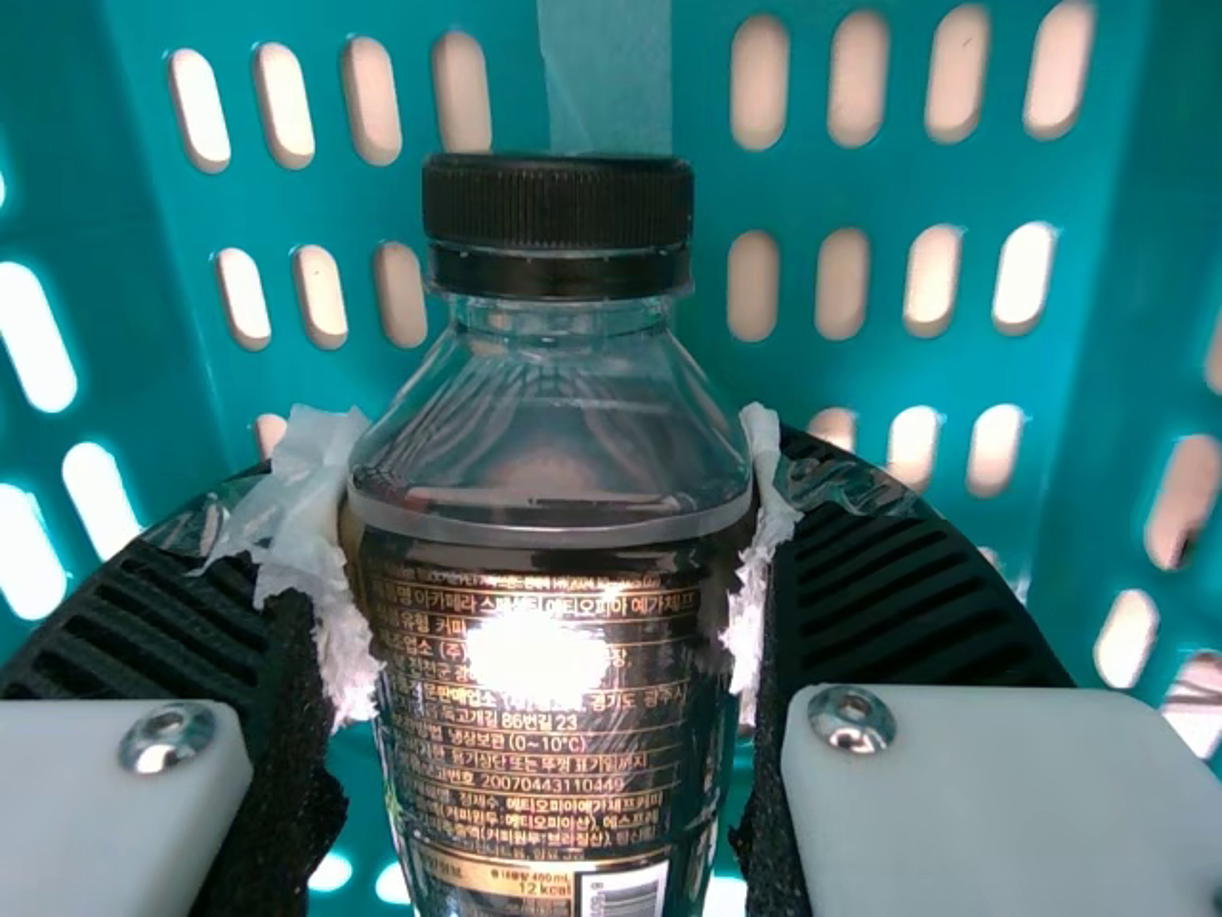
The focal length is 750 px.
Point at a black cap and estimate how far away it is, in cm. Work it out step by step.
Location: (520, 228)
Edges: (424, 226), (689, 229)
Apparent span = √((689 - 424)² + (229 - 226)²) = 265 px
True span ≈ 3.6 cm
Distance from the camera = focal length · true span / apparent span = 750 · 3.6 / 265 = 10.2 cm
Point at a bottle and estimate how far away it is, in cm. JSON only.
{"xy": [548, 514], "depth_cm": 9.4}
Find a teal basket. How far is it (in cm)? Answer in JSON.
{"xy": [936, 247], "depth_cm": 14.8}
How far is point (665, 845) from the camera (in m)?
0.12
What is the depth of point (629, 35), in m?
0.13
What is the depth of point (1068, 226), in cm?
14.5
